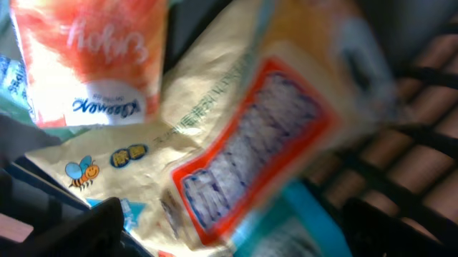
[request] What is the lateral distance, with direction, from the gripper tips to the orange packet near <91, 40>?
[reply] 0.075 m to the left.
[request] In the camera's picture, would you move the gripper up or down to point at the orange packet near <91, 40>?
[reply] Up.
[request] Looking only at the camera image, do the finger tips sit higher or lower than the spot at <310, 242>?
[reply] Higher.
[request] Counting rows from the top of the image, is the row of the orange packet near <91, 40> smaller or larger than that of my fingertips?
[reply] Smaller.
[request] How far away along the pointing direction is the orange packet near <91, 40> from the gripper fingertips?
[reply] Approx. 0.062 m.
